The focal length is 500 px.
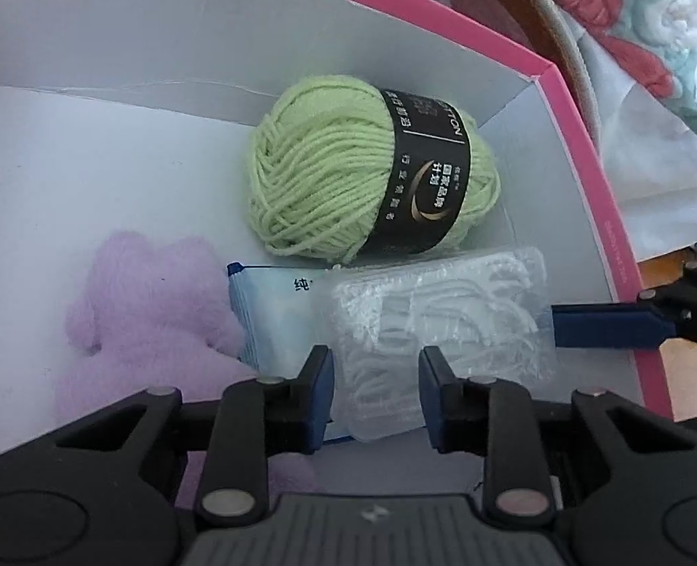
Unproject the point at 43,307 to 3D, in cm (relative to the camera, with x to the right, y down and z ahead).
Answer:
(-11.8, 1.2, 16.7)

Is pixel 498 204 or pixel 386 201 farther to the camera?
pixel 498 204

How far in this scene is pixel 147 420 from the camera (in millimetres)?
85

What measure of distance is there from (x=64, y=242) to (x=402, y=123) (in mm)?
147

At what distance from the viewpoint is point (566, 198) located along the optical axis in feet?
0.711

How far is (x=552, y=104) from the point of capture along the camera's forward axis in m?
0.222

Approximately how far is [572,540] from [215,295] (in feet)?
0.487

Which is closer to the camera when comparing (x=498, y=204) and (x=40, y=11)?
(x=40, y=11)

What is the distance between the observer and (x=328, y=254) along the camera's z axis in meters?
0.206

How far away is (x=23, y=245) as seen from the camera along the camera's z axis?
0.170m

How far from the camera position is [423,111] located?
0.665 ft

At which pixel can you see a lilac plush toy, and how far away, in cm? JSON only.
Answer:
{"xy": [147, 310], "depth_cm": 15.9}

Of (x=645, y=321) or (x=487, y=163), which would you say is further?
(x=487, y=163)

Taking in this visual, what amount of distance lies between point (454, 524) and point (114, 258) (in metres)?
0.148

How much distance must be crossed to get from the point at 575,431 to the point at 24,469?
0.097m

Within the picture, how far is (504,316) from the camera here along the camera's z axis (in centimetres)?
18.0

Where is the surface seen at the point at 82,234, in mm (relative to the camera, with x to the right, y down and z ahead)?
(-110, -18, 185)

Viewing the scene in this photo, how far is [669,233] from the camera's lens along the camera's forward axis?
33.9 centimetres
